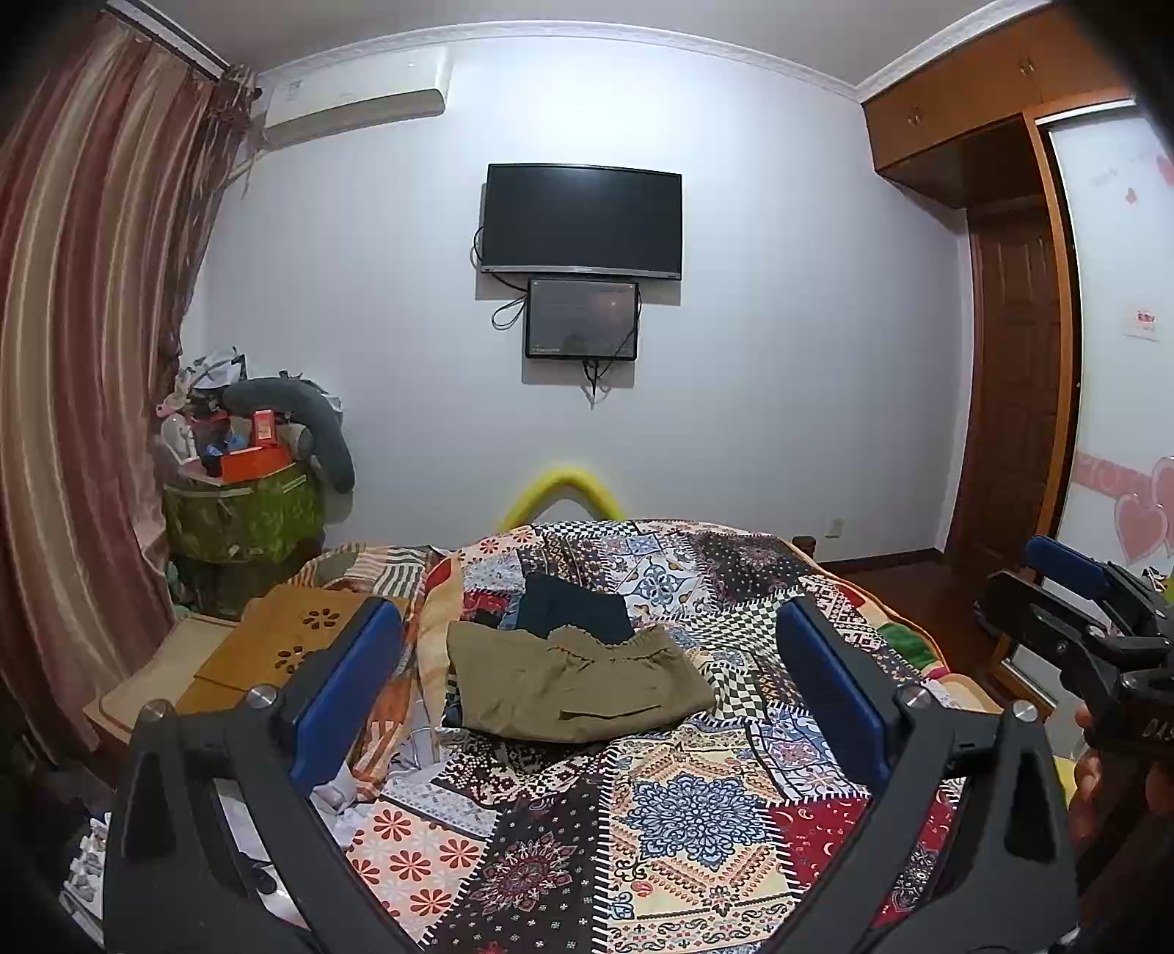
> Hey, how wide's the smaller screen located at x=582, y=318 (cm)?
40.6 cm
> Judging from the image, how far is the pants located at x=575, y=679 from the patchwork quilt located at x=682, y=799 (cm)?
23.5 cm
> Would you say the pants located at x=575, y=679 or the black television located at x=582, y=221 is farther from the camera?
the black television
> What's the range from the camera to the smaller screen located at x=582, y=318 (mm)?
1525 mm
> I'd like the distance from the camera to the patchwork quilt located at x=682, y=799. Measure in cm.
32.9 cm
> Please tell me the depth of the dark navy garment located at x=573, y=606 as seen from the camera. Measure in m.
0.721 m
